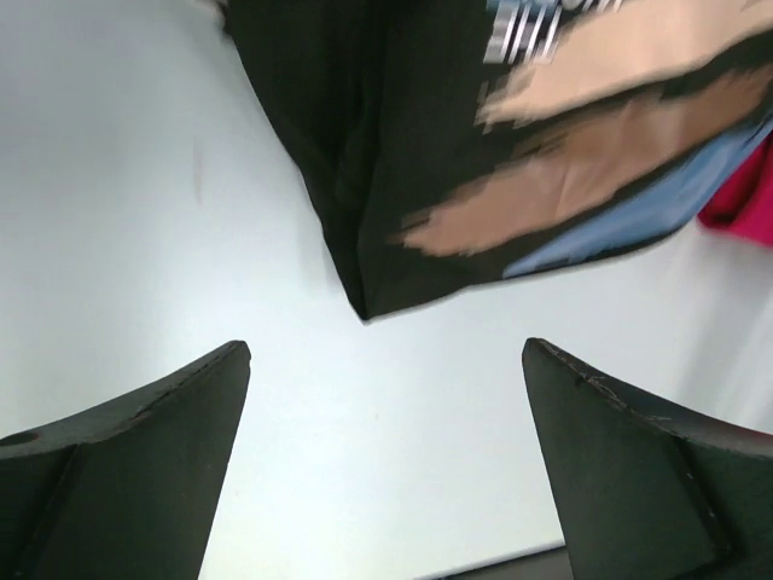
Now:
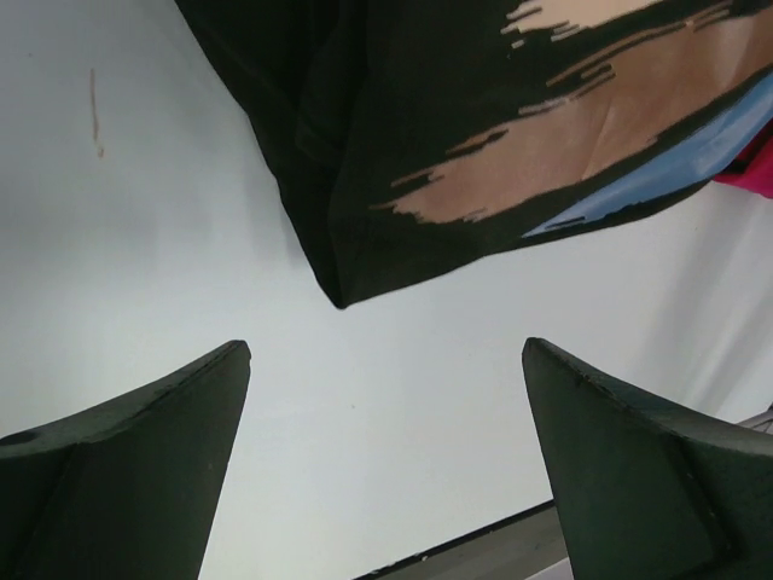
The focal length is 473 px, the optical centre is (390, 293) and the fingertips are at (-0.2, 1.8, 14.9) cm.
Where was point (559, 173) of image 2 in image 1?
[535, 217]
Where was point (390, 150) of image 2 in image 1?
[400, 200]
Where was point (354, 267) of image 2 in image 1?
[376, 288]
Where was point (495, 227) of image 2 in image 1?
[486, 260]
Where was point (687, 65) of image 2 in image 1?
[631, 139]
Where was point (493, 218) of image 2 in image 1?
[483, 253]
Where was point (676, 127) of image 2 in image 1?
[630, 184]
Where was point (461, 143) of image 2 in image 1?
[452, 192]
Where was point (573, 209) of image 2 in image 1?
[555, 249]
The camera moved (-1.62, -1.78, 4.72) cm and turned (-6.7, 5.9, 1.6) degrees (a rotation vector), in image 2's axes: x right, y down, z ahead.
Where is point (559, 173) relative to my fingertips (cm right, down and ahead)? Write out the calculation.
In image 1: (535, 217)
Lens distortion: small
With the camera's turn undone = (535, 217) rotated by (6.7, -5.9, -1.6) degrees = (483, 158)
Disparity in x = 483 - 559 = -76 px
Pixels from centre = 483 - 390 = 93 px
Depth = (focal length * move right - pixels from centre * move ahead) / disparity = (473 * (-1.62) - 93 * 4.72) / (-76) = (-766.26 - 438.96) / (-76) = -1205.22 / (-76) = 15.9 cm
Right of the camera = (x - centre x) * depth / focal length = (559 - 390) * 15.9 / 473 = 5.7 cm
Down from the camera = (y - centre y) * depth / focal length = (173 - 293) * 15.9 / 473 = -4.0 cm
Offset = (right, down, depth) - fingertips = (5.7, -4.0, 15.9) - (-0.2, 1.8, 14.9) = (5.9, -5.8, 1.0) cm
Is that point where the fingertips would close? no
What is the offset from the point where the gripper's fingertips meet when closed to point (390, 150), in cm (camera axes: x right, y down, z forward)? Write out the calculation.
In image 1: (400, 200)
Lens distortion: small
With the camera's turn undone = (400, 200) rotated by (6.7, -5.9, -1.6) degrees = (347, 141)
Disparity in x = 347 - 390 = -43 px
Pixels from centre = 347 - 390 = -43 px
Depth = (focal length * move right - pixels from centre * move ahead) / disparity = (473 * (-1.62) - (-43) * 4.72) / (-43) = (-766.26 - (-202.96)) / (-43) = -563.3 / (-43) = 13.1 cm
Right of the camera = (x - centre x) * depth / focal length = (390 - 390) * 13.1 / 473 = 0.0 cm
Down from the camera = (y - centre y) * depth / focal length = (150 - 293) * 13.1 / 473 = -4.0 cm
Offset = (right, down, depth) - fingertips = (0.0, -4.0, 13.1) - (-0.2, 1.8, 14.9) = (0.2, -5.8, -1.8) cm
Is that point where the fingertips would close? no
